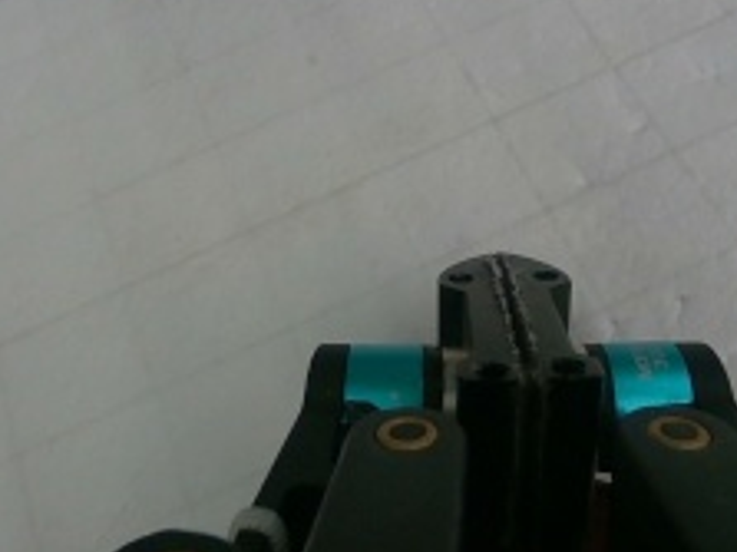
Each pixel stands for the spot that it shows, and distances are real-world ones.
**Question:** Distance, point column 256, row 282 to point column 365, row 133?
**Answer:** 33 millimeters

**Question:** Find the distance between point column 256, row 282 and the camera.
**Answer:** 123 millimeters

**Question:** distance from camera to point column 375, row 213?
**Answer:** 124 millimeters

**Question:** Are the camera and point column 414, row 104 separated by more than 90 millimeters? True or false?
**Answer:** true

